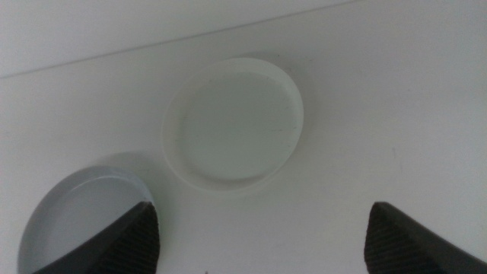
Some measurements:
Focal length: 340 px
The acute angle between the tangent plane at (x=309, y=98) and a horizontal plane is 0 deg.
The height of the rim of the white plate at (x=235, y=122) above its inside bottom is 0.013m.
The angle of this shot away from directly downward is 29 deg.
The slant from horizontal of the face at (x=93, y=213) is 0 deg.
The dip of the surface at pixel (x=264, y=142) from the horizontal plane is 1 deg.
